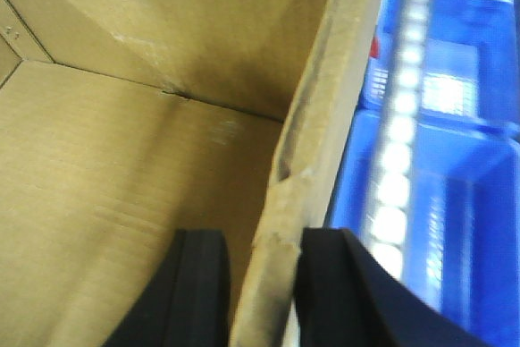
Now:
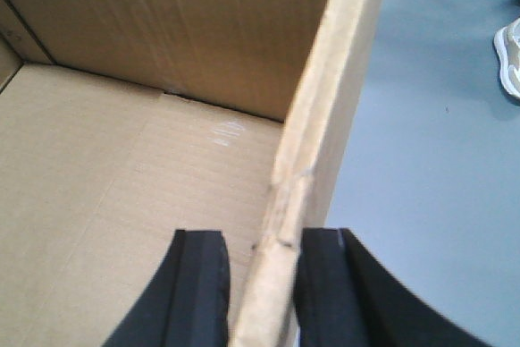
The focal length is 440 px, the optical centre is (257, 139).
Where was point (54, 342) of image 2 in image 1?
[53, 341]
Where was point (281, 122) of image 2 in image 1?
[280, 121]
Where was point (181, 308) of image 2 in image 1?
on the gripper
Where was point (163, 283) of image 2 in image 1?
on the gripper
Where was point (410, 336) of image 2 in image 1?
on the gripper
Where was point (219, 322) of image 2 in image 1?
on the gripper
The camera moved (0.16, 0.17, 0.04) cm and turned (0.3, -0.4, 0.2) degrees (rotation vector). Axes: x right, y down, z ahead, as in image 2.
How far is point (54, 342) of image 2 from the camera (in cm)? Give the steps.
Same point in image 1: (53, 341)
Lens distortion: small
With the camera's turn undone = (53, 341) rotated by (-0.3, 0.4, -0.2) degrees = (57, 344)
Parallax in x = 57 - 54 = 3 px, too small to triangulate
Depth ~ 26.8 cm
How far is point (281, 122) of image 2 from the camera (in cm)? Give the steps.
Same point in image 1: (280, 121)
Lens distortion: small
With the camera's turn undone = (280, 121) rotated by (-0.3, 0.4, -0.2) degrees = (283, 123)
Parallax in x = 283 - 281 = 2 px, too small to triangulate
Depth ~ 33.3 cm
